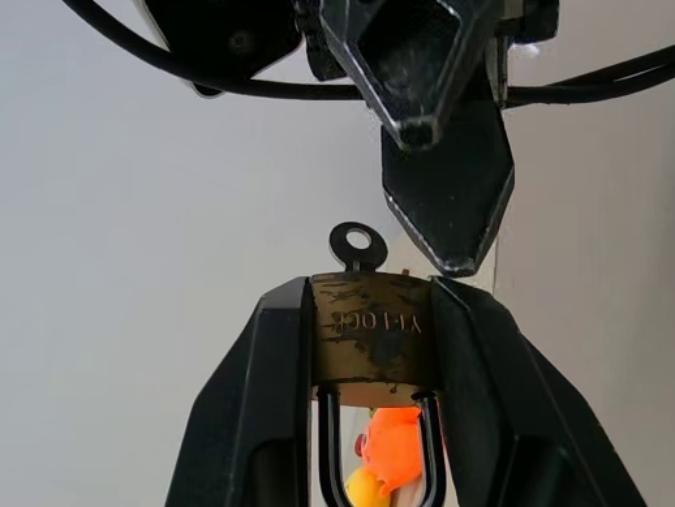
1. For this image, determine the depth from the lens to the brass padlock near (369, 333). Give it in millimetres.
approx. 89 millimetres
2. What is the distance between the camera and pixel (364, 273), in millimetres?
approx. 100 millimetres
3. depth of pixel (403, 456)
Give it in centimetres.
approx. 43 centimetres
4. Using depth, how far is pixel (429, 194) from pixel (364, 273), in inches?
approx. 1 inch
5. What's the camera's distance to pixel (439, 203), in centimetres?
approx. 11 centimetres
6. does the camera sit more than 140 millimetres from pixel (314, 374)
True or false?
false
